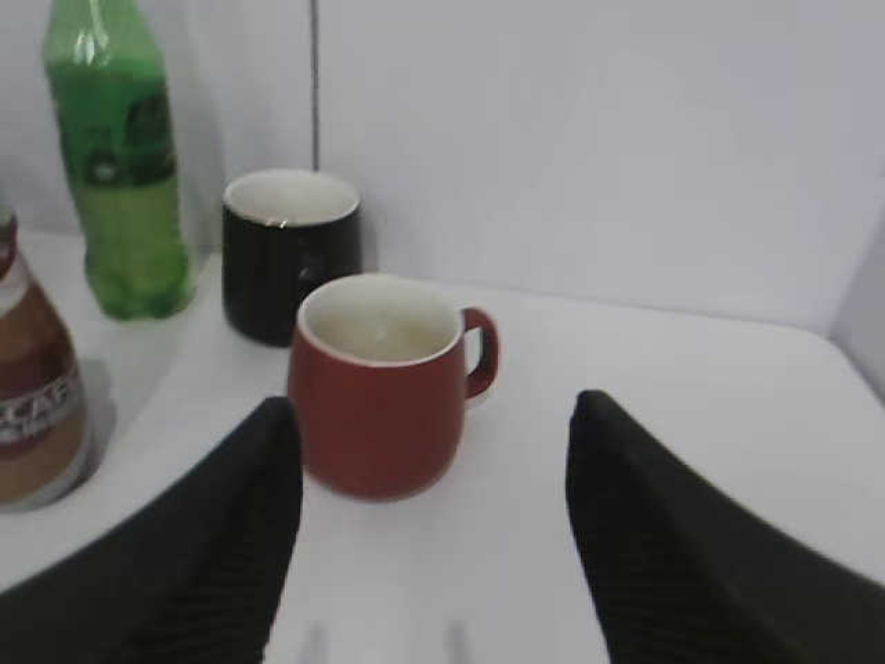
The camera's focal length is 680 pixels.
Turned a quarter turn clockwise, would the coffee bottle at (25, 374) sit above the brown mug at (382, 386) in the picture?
yes
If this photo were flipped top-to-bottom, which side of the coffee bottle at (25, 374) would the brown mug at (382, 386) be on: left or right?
right
